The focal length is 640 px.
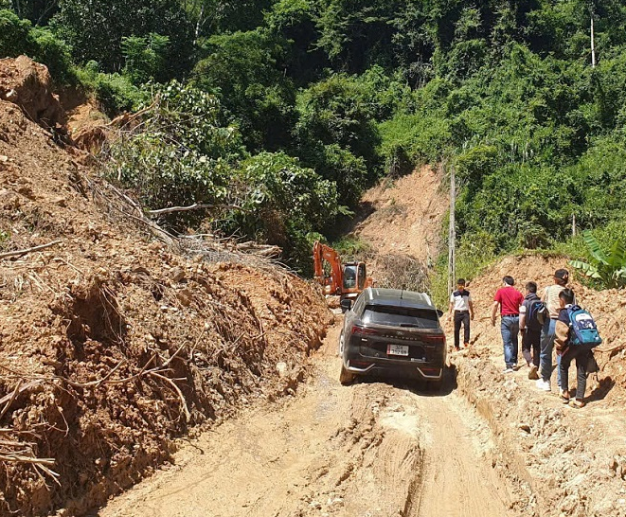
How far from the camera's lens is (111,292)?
742cm

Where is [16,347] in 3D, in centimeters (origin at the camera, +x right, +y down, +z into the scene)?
(-244, 72, 571)

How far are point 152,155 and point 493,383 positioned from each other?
1153cm

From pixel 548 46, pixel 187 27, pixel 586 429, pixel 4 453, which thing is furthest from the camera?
pixel 548 46

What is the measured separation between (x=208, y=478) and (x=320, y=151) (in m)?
32.1

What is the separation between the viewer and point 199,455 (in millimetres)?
6789

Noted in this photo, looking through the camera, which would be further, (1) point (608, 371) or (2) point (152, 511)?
(1) point (608, 371)

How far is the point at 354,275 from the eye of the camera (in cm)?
1957

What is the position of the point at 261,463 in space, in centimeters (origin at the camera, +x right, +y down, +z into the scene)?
(-50, 205, 683)

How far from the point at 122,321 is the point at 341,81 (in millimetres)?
35868

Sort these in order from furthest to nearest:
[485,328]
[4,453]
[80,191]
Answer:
[485,328] → [80,191] → [4,453]

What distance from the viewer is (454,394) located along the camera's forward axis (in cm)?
1045

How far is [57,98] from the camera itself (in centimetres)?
1623

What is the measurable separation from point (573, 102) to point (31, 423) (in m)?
37.4

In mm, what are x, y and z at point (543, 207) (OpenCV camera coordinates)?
(10839, -2364, 29339)

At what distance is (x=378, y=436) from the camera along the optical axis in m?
7.56

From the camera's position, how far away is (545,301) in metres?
8.38

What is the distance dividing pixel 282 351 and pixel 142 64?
23.0 m

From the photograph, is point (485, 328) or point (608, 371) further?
point (485, 328)

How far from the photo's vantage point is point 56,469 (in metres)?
5.37

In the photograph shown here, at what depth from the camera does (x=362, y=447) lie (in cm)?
723

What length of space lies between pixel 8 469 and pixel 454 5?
46382mm

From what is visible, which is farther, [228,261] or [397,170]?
[397,170]
